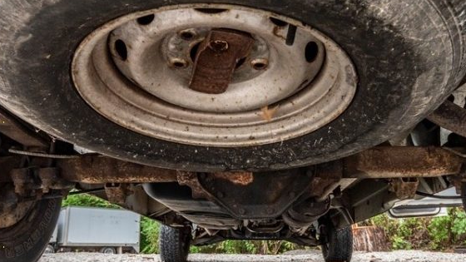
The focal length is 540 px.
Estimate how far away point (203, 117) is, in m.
0.979
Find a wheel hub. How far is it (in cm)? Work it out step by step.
Location: (214, 75)
Edge pixels: (74, 67), (356, 82)
Size in pixels = sqrt((356 - 74)^2 + (82 - 67)^2) = 282 px
Physical size ≈ 46.3 cm
Distance = focal length * physical size / size in pixels = 540 * 46.3 / 282 = 88.7 cm
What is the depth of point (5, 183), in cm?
126.1
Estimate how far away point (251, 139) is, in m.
0.962
